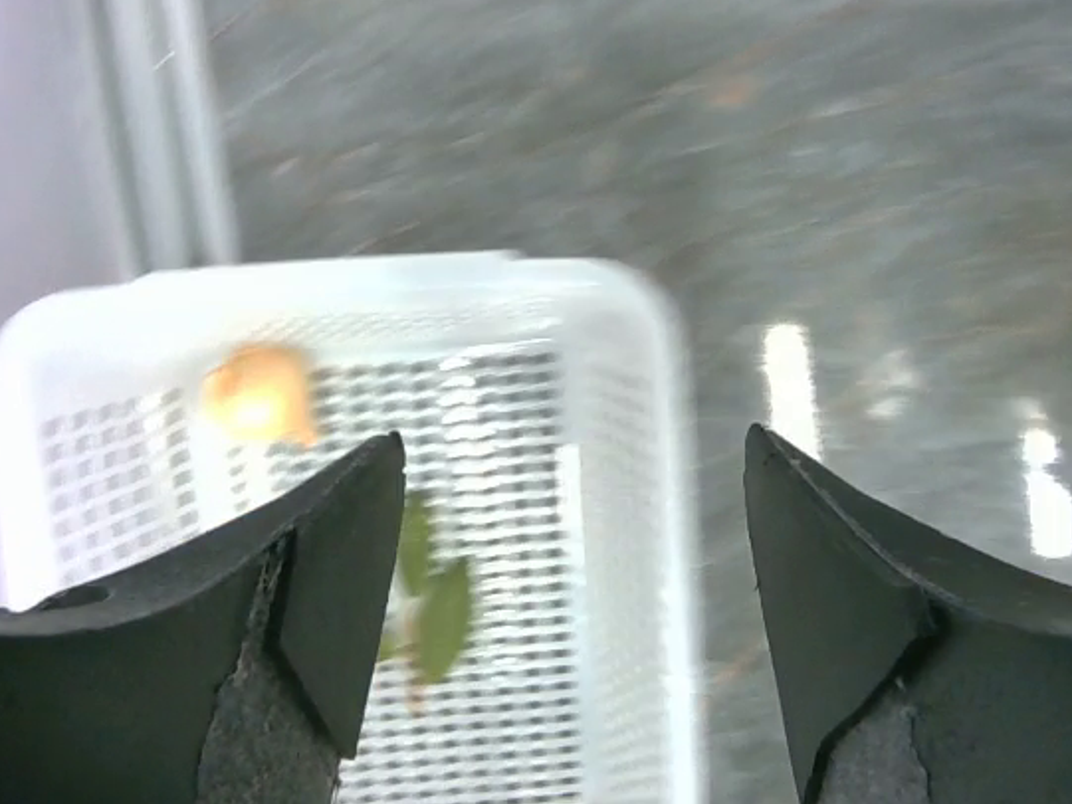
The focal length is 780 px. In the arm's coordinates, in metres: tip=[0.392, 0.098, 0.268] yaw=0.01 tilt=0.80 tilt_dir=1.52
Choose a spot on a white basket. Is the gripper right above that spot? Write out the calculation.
White basket: at (528, 377)
Spot straight below the gripper: (547, 347)
Gap right in the image ~ -0.010 m
Gap up in the image ~ -0.015 m
Image right, in the arm's axes = (cos(yaw), sin(yaw)) = (cos(0.01), sin(0.01)) = (1.000, 0.010)
Image up, in the arm's axes = (-sin(yaw), cos(yaw)) = (-0.010, 1.000)
Move = gap right * image right + gap up * image up = -0.010 * (1.000, 0.010) + (-0.015) * (-0.010, 1.000) = (-0.010, -0.015) m
Target = tip + move = (0.392, 0.098) + (-0.010, -0.015) = (0.382, 0.083) m
Distance to move = sqrt((-0.010)**2 + (-0.015)**2) = 0.018 m
Lined up (within 0.02 m)? 0.018 < 0.02, so yes
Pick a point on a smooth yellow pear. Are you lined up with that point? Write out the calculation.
Smooth yellow pear: at (256, 397)
Spot straight below the gripper: (547, 347)
Gap right in the image ~ -0.133 m
Gap up in the image ~ -0.018 m
Image right, in the arm's axes = (cos(yaw), sin(yaw)) = (cos(0.01), sin(0.01)) = (1.000, 0.010)
Image up, in the arm's axes = (-sin(yaw), cos(yaw)) = (-0.010, 1.000)
Move = gap right * image right + gap up * image up = -0.133 * (1.000, 0.010) + (-0.018) * (-0.010, 1.000) = (-0.133, -0.019) m
Target = tip + move = (0.392, 0.098) + (-0.133, -0.019) = (0.259, 0.079) m
Distance to move = sqrt((-0.133)**2 + (-0.019)**2) = 0.134 m
Lined up (within 0.02 m)? 0.134 >= 0.02, so no
